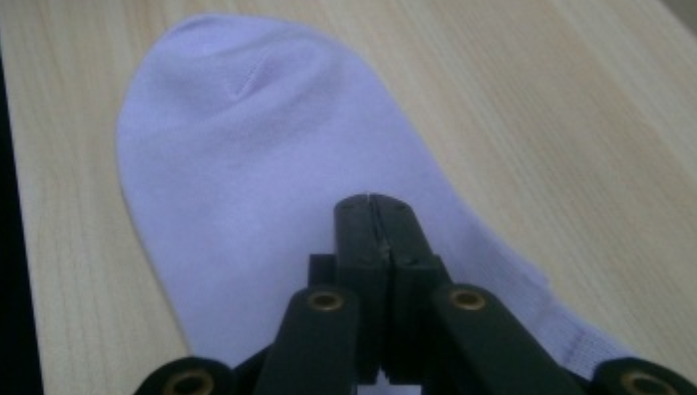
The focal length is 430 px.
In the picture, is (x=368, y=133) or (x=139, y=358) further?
(x=368, y=133)

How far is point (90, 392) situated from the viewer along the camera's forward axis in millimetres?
102

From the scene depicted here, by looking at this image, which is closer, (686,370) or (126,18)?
(686,370)

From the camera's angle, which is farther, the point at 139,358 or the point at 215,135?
the point at 215,135

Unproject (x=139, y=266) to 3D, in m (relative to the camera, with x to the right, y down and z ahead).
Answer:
(-0.057, 0.019, 0.115)

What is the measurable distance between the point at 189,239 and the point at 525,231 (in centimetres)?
9.6

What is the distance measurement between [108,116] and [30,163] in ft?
0.086

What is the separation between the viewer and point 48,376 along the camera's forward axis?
103mm

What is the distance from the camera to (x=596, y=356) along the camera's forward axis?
0.333ft

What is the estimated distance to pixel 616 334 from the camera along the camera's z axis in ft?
0.383

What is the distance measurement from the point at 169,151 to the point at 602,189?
132 millimetres

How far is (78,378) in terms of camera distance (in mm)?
103

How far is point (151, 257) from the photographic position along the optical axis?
11.6 cm

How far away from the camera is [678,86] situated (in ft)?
0.498

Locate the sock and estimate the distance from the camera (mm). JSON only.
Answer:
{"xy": [277, 149], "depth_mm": 130}

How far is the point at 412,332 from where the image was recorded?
0.071 m

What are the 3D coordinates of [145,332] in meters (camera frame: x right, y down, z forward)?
(-0.052, 0.035, 0.109)

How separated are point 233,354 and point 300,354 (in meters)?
0.055
